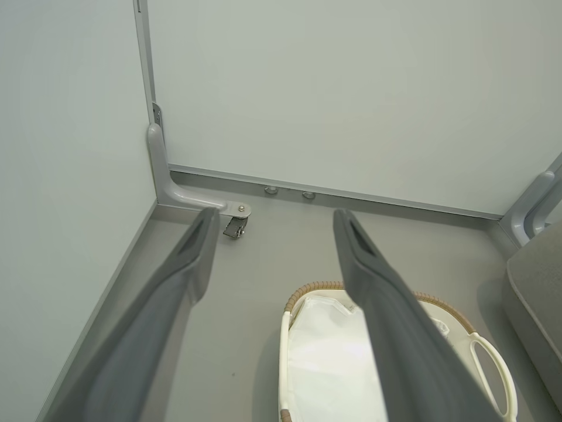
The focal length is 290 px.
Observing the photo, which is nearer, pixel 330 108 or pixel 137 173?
pixel 137 173

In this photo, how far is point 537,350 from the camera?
52.0 cm

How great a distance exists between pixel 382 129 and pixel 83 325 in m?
0.66

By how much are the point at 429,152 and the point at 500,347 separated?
0.44m

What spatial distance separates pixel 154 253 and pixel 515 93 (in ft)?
2.71

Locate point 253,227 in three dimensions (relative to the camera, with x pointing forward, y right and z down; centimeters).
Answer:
(71.7, -6.7, 4.1)

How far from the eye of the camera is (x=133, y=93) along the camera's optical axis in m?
0.43

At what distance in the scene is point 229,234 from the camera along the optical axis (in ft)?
2.06

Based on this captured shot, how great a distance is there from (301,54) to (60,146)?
436 mm

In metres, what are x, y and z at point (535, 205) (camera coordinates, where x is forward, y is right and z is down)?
(0.772, 0.683, -0.015)

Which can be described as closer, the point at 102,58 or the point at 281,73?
the point at 102,58

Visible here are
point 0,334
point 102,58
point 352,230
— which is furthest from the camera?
point 102,58

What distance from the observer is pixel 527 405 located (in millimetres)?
516

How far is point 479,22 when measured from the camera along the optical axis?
19.66 inches

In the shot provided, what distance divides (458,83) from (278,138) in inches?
15.04

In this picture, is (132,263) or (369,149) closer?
(132,263)

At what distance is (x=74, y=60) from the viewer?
11.40 inches

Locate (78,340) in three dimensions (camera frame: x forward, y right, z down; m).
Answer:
(0.388, -0.285, 0.184)

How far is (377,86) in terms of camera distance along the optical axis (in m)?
0.58

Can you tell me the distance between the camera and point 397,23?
0.50m

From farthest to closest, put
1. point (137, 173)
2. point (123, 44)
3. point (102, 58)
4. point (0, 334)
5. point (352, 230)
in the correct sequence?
point (137, 173) → point (123, 44) → point (102, 58) → point (0, 334) → point (352, 230)

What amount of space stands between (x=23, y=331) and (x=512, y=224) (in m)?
1.03

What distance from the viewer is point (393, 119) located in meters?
0.63
